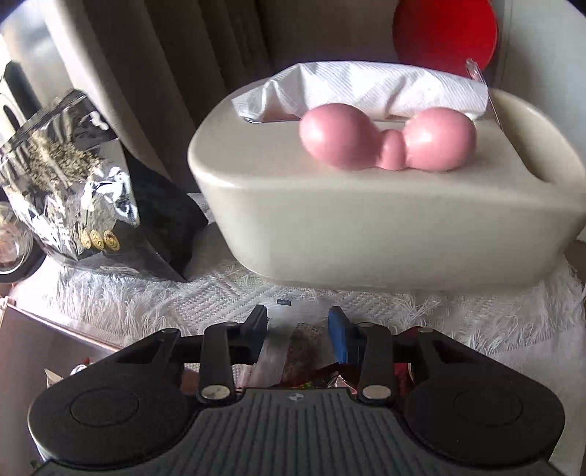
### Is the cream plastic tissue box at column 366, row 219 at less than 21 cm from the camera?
yep

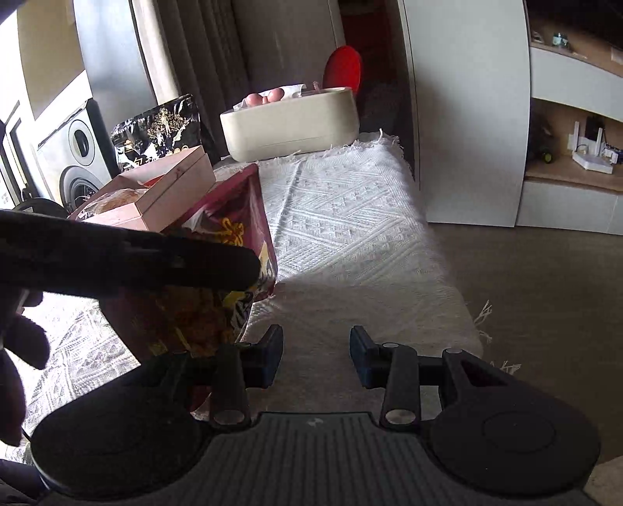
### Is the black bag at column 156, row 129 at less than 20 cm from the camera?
nope

